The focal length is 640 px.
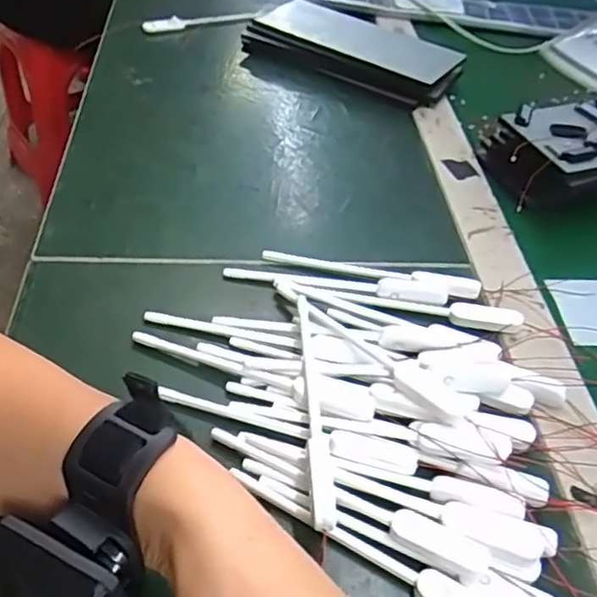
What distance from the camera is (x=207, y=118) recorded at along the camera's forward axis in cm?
56.8

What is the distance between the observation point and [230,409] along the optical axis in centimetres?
34.5

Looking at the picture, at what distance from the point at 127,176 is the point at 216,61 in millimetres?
200

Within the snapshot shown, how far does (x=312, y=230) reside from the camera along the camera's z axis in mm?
459

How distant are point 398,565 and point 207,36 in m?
0.564

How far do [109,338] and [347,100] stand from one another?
34.4 centimetres

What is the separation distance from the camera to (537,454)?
1.093 ft

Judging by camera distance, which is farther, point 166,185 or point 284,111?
point 284,111

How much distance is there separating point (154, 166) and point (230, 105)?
116mm

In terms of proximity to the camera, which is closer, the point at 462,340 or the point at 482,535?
the point at 482,535

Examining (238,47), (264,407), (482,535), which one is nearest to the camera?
(482,535)

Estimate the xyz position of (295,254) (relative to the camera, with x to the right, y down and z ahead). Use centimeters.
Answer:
(-0.2, -3.0, 43.9)

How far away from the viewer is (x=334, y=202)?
19.26 inches

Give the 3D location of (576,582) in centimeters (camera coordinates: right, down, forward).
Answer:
(12.7, 13.0, 29.5)

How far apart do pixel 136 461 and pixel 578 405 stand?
0.825ft

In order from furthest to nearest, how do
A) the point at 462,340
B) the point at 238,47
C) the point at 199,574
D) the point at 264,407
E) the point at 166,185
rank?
the point at 238,47 → the point at 166,185 → the point at 462,340 → the point at 264,407 → the point at 199,574

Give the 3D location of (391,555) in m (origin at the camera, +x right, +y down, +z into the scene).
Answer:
(0.043, 0.119, 0.298)

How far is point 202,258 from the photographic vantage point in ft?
1.428

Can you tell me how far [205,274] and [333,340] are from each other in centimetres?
10.4

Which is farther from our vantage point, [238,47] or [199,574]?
[238,47]

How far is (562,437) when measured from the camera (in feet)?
1.137

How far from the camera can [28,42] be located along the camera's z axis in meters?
1.291

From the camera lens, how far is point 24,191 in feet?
5.118
